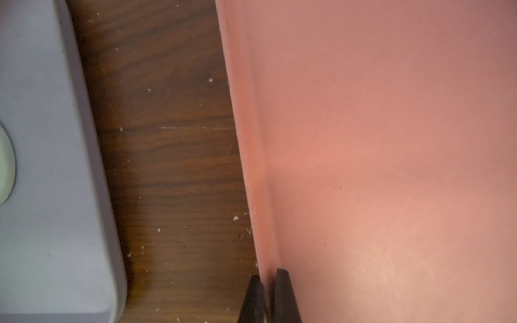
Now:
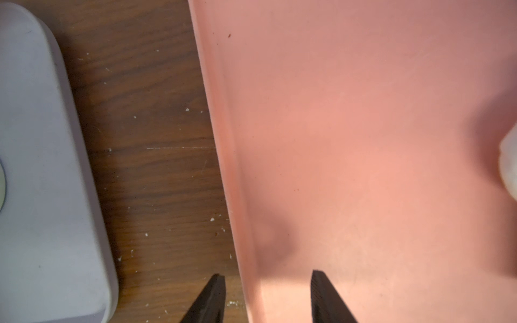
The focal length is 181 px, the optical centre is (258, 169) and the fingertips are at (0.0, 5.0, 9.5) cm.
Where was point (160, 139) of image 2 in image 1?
[178, 117]
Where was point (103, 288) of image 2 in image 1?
[111, 285]
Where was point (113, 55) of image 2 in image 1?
[126, 14]
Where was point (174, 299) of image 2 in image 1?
[188, 307]
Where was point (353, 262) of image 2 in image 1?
[413, 287]
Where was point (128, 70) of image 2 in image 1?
[142, 31]
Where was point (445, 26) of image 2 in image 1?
out of view
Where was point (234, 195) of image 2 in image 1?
[257, 192]
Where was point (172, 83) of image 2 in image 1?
[193, 45]
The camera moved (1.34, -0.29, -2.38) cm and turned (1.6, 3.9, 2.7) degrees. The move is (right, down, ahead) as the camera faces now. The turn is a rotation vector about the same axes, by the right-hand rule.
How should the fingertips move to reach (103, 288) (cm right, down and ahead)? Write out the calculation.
Match in image 1: (111, 285)
Lens distortion: small
Without the rotation = (111, 285) rotated by (-1.6, -3.9, -2.7) degrees = (92, 307)
Shift in y = 307 - 288 = 19 px
Pixels from centre = 307 - 169 = 138 px
Depth = (focal length * move down - pixels from centre * move ahead) / shift = (181 * (-0.29) - 138 * (-2.38)) / 19 = (-52.49 - (-328.44)) / 19 = 275.95 / 19 = 14.5 cm
Right of the camera ~ -12.5 cm
Down from the camera ~ 8.9 cm
From the fingertips = (right, down, depth) - fingertips = (-12.5, 8.9, 14.5) - (0.0, 5.0, 9.5) = (-12.5, 3.9, 5.0) cm
Between the fingers? no
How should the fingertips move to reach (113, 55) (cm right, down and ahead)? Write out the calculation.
Match in image 1: (126, 14)
Lens distortion: small
Without the rotation = (126, 14) rotated by (-1.6, -3.9, -2.7) degrees = (102, 21)
Shift in y = 21 - 55 = -34 px
Pixels from centre = 21 - 169 = -148 px
Depth = (focal length * move down - pixels from centre * move ahead) / shift = (181 * (-0.29) - (-148) * (-2.38)) / (-34) = (-52.49 - 352.24) / (-34) = -404.73 / (-34) = 11.9 cm
Right of the camera ~ -9.5 cm
Down from the camera ~ -7.1 cm
From the fingertips = (right, down, depth) - fingertips = (-9.5, -7.1, 11.9) - (0.0, 5.0, 9.5) = (-9.5, -12.1, 2.4) cm
Between the fingers? no
